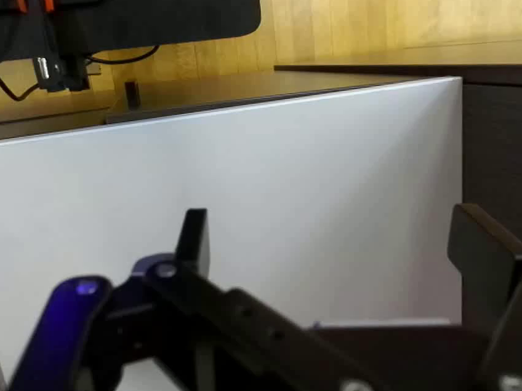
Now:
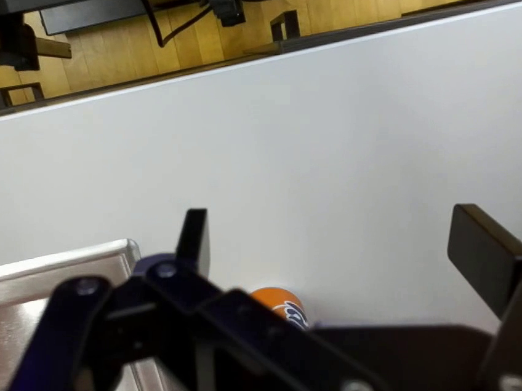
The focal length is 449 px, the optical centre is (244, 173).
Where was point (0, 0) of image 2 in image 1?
out of view
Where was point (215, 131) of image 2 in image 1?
[42, 184]
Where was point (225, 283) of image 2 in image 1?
hidden
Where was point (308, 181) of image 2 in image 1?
[120, 225]
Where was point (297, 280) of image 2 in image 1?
hidden
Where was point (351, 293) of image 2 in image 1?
hidden
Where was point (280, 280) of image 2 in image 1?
hidden
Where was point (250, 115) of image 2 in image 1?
[72, 173]
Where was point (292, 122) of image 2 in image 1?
[107, 180]
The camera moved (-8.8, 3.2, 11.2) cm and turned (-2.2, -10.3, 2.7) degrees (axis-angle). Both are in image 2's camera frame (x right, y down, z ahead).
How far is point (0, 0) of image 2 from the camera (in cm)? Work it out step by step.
Match in image 1: out of view, so can't triangulate
Depth ≈ 34.3 cm
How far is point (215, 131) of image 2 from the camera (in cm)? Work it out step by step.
Match in image 1: (42, 184)
Lens distortion: small
Corrected for the turn = (42, 184) rotated by (2.2, 10.3, -2.7) degrees = (133, 174)
Disparity in x = 133 - 215 = -82 px
Pixels from centre = 133 - 244 = -111 px
Depth = (focal length * move right - pixels from centre * move ahead) / disparity = (449 * (-8.8) - (-111) * 11.2) / (-82) = (-3951.2 - (-1243.2)) / (-82) = -2708 / (-82) = 33.0 cm
